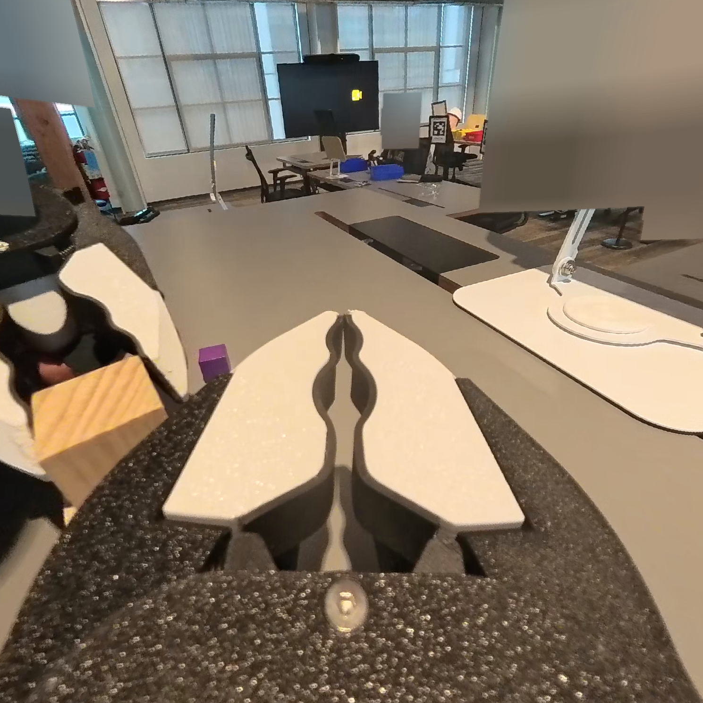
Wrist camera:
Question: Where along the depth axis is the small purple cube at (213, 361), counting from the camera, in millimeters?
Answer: 286 mm

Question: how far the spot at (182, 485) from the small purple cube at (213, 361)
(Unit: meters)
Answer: 0.232 m

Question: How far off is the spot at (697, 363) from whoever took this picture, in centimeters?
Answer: 27.5 cm

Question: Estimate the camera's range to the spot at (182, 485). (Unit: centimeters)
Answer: 6.7 cm

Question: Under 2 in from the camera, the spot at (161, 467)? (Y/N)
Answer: N

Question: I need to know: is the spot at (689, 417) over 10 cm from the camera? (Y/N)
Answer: Y

